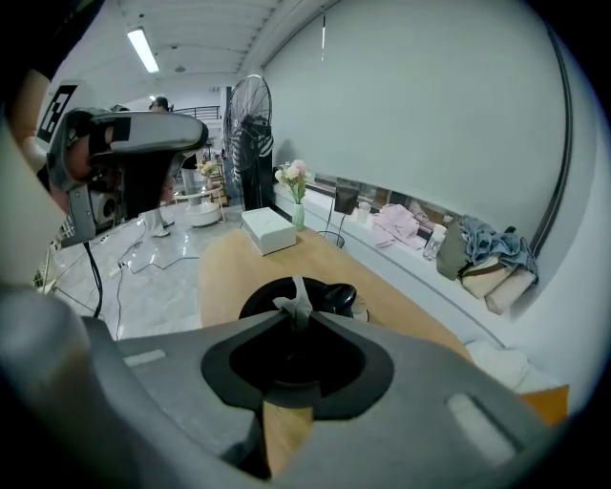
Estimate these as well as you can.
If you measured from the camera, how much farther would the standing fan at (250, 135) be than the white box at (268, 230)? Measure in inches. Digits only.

19.7

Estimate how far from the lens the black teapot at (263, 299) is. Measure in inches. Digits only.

5.6

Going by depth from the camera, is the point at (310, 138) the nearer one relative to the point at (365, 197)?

No.

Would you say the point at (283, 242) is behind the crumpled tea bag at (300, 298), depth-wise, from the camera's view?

Yes.

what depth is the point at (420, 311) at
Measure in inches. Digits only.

11.8

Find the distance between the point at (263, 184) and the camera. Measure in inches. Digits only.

72.3

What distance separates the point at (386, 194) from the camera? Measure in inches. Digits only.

36.0

